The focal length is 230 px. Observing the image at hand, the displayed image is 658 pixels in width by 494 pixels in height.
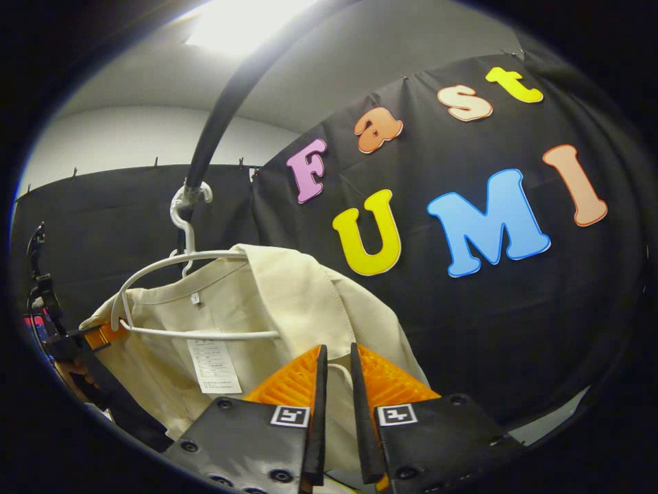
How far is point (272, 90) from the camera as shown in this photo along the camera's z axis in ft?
5.55

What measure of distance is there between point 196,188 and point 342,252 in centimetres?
75.0

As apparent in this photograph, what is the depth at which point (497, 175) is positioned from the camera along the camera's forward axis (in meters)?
0.50

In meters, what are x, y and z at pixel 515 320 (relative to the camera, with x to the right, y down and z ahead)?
(0.582, 0.259, 0.469)

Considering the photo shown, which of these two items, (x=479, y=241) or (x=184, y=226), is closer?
(x=184, y=226)

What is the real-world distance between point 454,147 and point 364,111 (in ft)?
1.58

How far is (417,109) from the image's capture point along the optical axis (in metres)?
0.66

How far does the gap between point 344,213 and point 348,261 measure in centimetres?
22.7

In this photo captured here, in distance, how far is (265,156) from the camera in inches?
85.72

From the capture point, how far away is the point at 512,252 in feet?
1.59

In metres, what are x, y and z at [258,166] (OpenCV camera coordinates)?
(-0.494, -0.632, 1.380)

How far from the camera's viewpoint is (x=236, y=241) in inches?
45.56

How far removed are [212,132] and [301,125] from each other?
286.2 cm

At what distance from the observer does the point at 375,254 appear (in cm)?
80.2

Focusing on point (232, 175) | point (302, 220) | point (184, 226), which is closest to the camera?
point (184, 226)

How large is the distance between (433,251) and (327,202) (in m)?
0.51

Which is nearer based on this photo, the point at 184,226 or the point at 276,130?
the point at 184,226

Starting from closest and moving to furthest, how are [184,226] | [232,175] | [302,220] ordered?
[184,226], [302,220], [232,175]

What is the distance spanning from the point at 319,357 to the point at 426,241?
651mm

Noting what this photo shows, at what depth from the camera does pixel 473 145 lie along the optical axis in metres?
0.54

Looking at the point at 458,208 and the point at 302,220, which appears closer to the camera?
the point at 458,208

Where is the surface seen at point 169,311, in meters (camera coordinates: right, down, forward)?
(-0.188, 0.083, 0.199)

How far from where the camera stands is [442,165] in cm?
62.2
